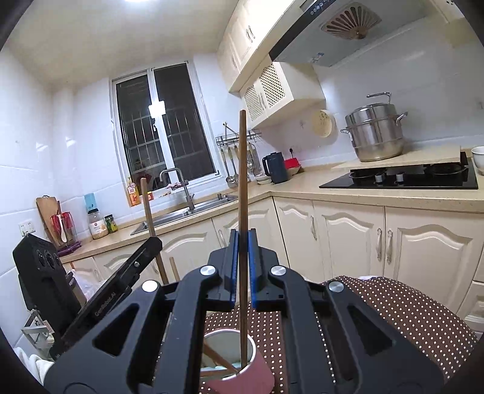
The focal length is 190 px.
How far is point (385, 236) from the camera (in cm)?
49.4
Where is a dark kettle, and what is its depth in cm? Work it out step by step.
Location: (274, 167)
Edge pixels: (264, 171), (284, 165)
Apparent span = √((284 - 264)² + (171 - 165)²) = 21 px
True span ≈ 16.4 cm
Distance = focal length × true span / apparent span = 190 × 16.4 / 21 = 148.4 cm
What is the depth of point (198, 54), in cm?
159.9
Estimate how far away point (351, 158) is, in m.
1.155
